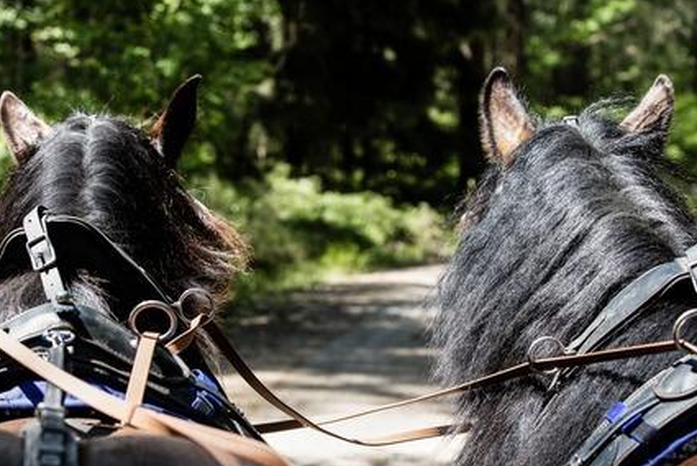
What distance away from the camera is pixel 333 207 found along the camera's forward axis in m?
20.3

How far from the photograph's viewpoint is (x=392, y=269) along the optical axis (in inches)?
734

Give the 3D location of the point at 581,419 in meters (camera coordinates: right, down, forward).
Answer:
(0.53, 0.42, 2.63)

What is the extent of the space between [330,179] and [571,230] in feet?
63.3

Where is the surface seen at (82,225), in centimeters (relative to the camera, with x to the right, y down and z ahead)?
(-59, -2, 260)

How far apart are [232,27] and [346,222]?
842cm

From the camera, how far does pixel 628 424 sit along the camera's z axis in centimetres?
232

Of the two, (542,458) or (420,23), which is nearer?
(542,458)

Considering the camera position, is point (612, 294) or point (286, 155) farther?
point (286, 155)

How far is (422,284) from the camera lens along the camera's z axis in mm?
16094

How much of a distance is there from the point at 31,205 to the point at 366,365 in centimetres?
777

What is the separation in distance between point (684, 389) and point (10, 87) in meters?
8.38

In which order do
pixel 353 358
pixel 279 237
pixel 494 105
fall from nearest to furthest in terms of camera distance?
pixel 494 105 → pixel 353 358 → pixel 279 237

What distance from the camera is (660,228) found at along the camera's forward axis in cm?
285

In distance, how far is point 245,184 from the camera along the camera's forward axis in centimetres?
1816

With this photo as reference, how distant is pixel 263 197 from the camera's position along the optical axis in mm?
18289

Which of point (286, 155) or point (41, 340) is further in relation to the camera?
point (286, 155)

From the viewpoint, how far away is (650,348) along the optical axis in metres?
2.49

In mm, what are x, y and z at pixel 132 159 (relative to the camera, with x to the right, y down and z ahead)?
(-565, -190, 3070)

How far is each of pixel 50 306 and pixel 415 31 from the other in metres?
19.6

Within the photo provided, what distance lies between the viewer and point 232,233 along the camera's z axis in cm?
335

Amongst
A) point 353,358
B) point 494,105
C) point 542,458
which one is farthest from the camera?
point 353,358

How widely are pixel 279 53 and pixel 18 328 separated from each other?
18.4 meters
